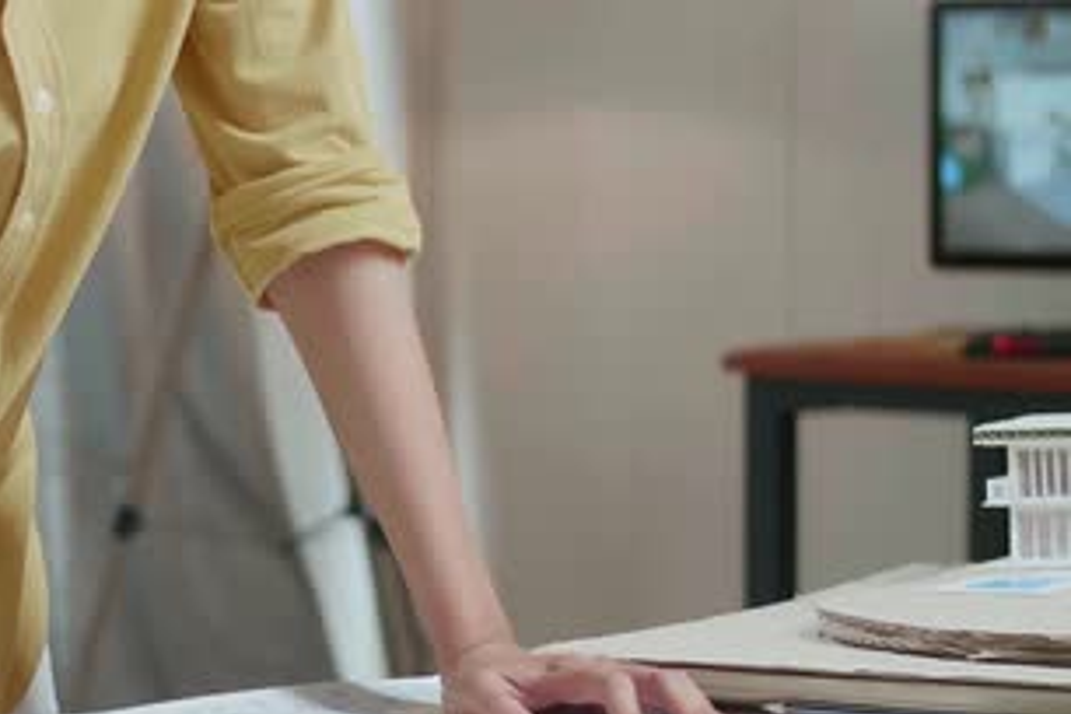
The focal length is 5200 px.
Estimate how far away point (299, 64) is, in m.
3.180
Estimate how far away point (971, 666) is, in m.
2.821
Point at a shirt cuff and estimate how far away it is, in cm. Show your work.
Location: (309, 218)
Endpoints: (215, 236), (411, 197)
Size in pixels = √((411 − 215)² + (236 − 197)²) = 200 px
Physical size ≈ 12.0 cm
Depth = focal length × physical size ÷ size in pixels = 5200 × 12.0 ÷ 200 = 312.0 cm
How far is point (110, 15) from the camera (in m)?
3.081
